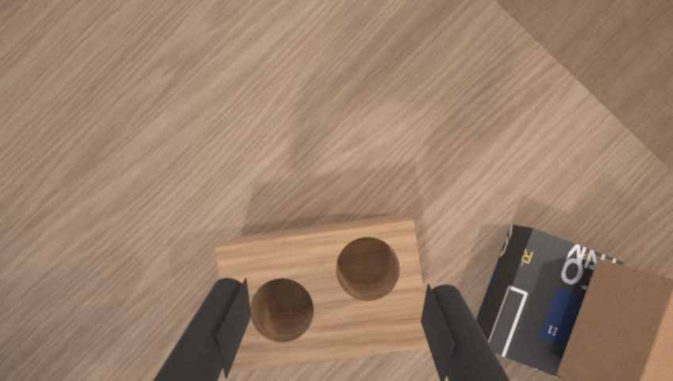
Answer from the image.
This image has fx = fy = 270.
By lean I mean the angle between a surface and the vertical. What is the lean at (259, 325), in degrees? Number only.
1
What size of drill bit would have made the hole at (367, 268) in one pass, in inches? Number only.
1.3
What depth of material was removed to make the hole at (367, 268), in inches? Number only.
1.3
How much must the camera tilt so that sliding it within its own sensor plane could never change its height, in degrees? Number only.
1
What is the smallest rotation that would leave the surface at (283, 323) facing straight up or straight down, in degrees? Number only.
90
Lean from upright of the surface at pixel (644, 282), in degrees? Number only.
20
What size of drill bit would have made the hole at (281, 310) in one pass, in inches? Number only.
1.3
